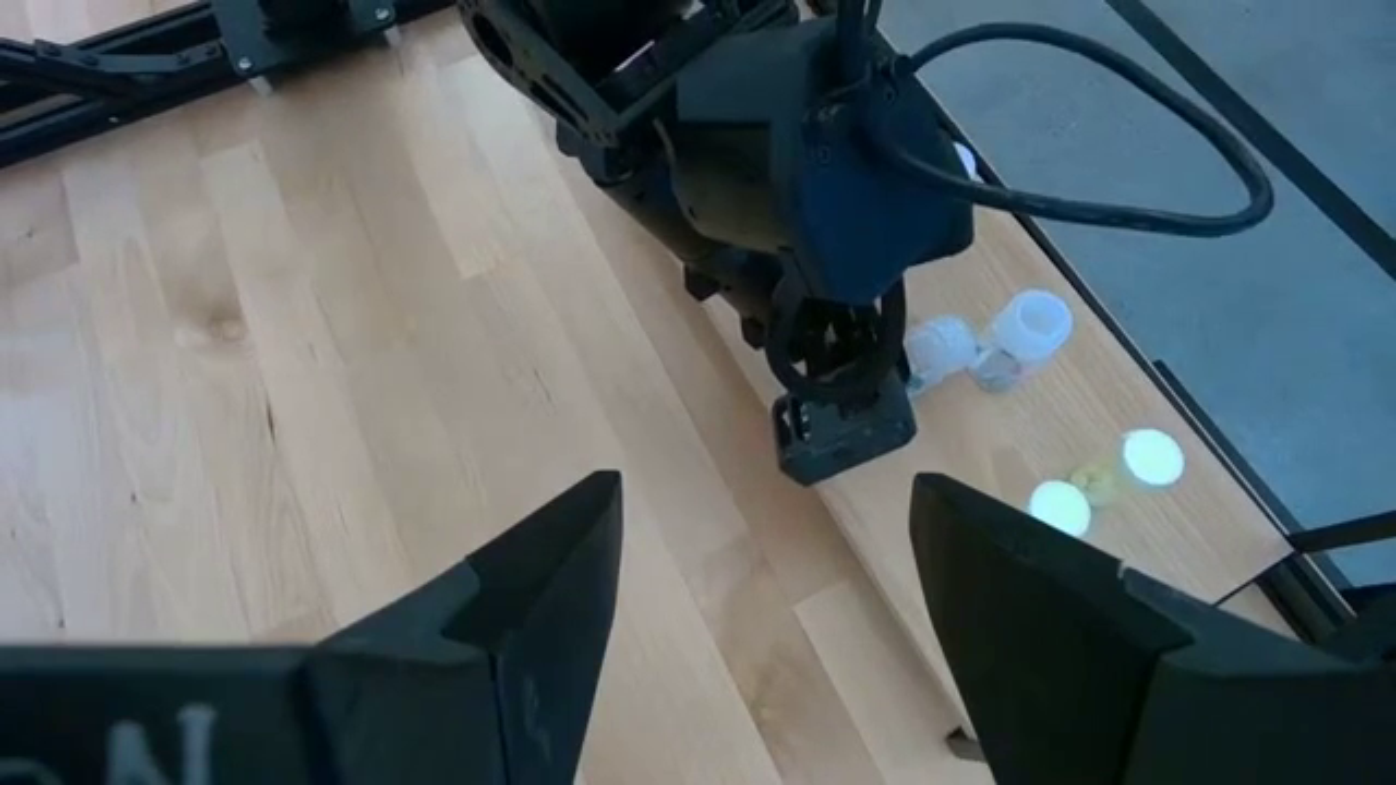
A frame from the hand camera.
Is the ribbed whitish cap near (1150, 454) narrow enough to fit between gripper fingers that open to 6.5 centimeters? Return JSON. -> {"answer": true}
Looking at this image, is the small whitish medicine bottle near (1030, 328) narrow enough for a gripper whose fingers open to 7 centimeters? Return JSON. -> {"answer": true}
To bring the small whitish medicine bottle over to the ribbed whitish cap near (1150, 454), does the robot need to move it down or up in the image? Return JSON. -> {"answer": "down"}
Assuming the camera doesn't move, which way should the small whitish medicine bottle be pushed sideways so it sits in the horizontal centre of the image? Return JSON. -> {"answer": "left"}
